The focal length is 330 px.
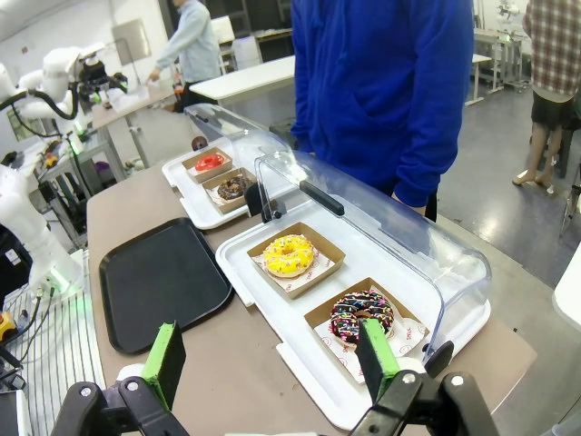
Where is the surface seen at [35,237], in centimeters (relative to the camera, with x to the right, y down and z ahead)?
(-66.2, 3.2, 67.0)

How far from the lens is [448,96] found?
1.552ft

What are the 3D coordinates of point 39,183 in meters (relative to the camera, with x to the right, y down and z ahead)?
(-1.355, -0.227, 1.394)

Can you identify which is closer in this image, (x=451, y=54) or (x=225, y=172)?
(x=451, y=54)

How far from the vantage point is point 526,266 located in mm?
1507

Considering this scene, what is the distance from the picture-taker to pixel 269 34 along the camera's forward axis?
4.010 metres

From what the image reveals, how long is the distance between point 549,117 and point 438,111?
186.4 cm

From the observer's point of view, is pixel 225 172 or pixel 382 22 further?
pixel 225 172

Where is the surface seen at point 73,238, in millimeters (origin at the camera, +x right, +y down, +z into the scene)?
(-1464, 90, 1871)

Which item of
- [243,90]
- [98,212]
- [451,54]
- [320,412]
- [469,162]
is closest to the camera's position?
[320,412]

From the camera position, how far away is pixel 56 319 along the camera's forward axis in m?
0.727

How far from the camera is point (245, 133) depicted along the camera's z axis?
674mm

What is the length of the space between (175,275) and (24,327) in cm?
58.8

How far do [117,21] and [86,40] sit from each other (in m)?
0.461

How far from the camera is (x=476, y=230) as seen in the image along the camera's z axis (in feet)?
6.010

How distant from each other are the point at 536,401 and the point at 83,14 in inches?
197.96

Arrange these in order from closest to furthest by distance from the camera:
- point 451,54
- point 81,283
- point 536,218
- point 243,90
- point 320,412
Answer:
point 320,412, point 451,54, point 81,283, point 243,90, point 536,218

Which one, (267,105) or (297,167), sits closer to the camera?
(297,167)

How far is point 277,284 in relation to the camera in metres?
0.559

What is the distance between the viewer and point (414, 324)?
439mm

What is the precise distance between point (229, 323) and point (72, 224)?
1.951 metres

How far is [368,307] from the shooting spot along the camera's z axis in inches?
18.31

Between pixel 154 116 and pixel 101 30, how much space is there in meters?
1.679
